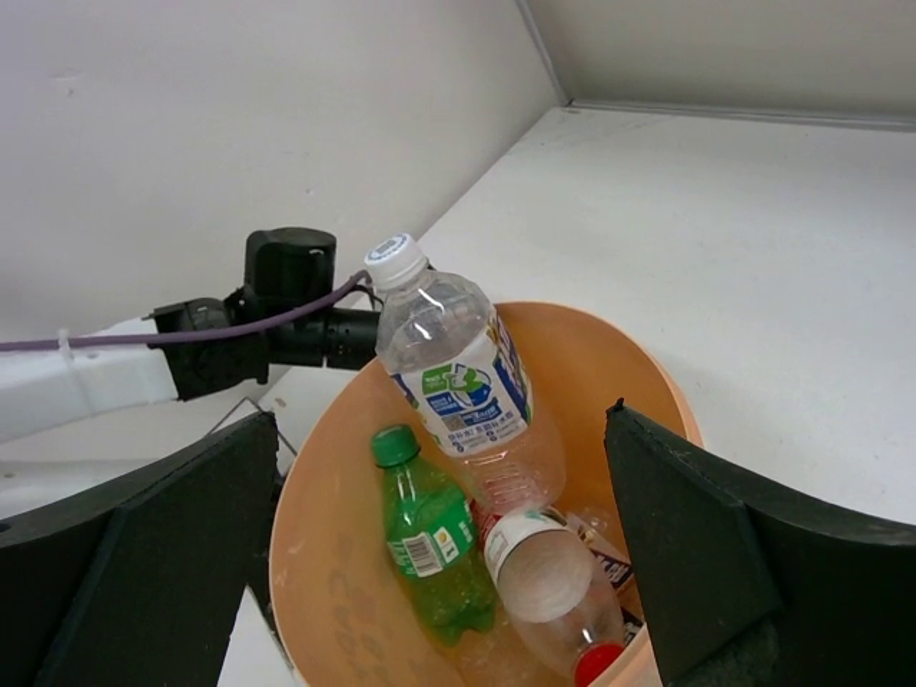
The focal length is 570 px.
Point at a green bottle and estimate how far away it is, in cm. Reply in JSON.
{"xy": [431, 533], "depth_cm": 37.0}
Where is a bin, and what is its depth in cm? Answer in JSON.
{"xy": [348, 629], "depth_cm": 33.2}
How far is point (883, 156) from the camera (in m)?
0.59
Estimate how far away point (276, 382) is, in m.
0.85
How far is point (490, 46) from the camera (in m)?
0.90
